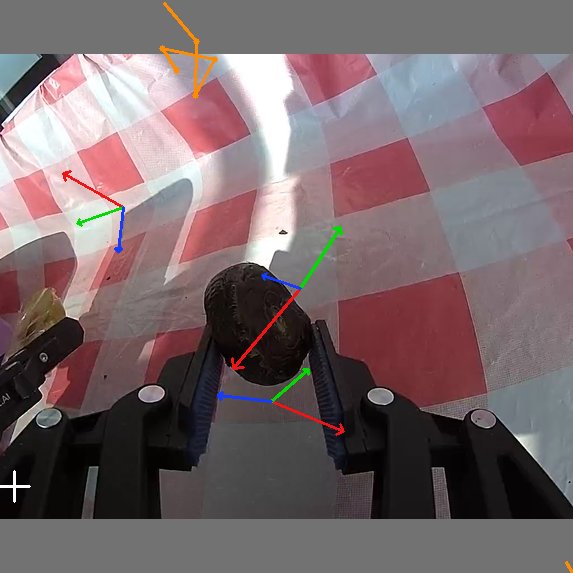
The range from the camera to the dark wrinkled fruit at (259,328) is 0.099 metres.
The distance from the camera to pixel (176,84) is 0.226 metres.
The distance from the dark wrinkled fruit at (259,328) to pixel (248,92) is 0.208 metres.
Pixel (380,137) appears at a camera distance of 0.211 metres.
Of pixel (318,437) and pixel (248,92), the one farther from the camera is pixel (248,92).
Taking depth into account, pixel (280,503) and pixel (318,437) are 0.030 metres apart.
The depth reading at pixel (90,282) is 0.283 metres.
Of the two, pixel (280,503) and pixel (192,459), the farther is pixel (280,503).
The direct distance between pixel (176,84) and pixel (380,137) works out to 0.163 metres.
